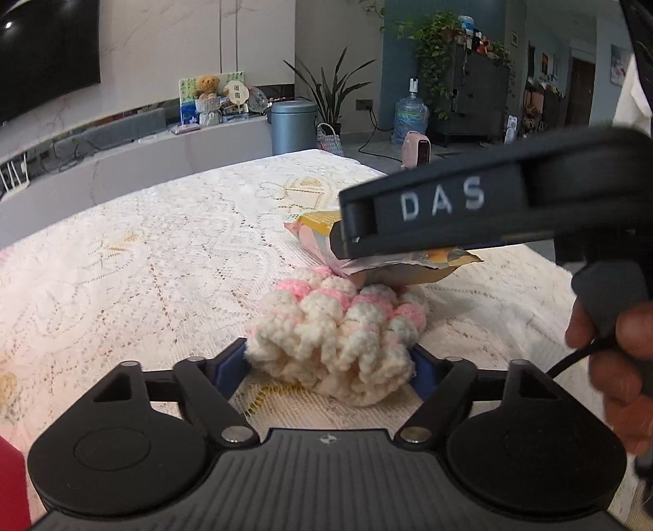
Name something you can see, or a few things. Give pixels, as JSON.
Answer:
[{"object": "packet", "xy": [412, 276]}, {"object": "lace-covered table", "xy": [143, 266]}]

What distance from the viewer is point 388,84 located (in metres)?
2.096

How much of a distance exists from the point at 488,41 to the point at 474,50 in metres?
0.403

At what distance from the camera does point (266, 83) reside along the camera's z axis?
1.608m

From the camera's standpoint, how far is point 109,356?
0.486 ft

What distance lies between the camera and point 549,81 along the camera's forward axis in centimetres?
329.1

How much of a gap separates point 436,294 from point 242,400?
14.3 centimetres

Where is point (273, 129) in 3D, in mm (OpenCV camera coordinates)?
(-283, -752, 1456)

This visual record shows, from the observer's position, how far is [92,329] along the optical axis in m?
0.163

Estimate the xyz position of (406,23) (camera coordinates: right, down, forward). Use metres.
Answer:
(0.619, -1.960, 1.732)

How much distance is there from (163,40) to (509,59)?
3414 millimetres

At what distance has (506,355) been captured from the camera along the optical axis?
15.9 cm

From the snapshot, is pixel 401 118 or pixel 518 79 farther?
pixel 518 79

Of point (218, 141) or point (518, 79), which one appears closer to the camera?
point (218, 141)

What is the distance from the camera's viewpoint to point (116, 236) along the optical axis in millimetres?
260

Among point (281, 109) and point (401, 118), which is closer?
point (281, 109)

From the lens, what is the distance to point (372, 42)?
5.929ft

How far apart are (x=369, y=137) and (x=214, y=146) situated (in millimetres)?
1315
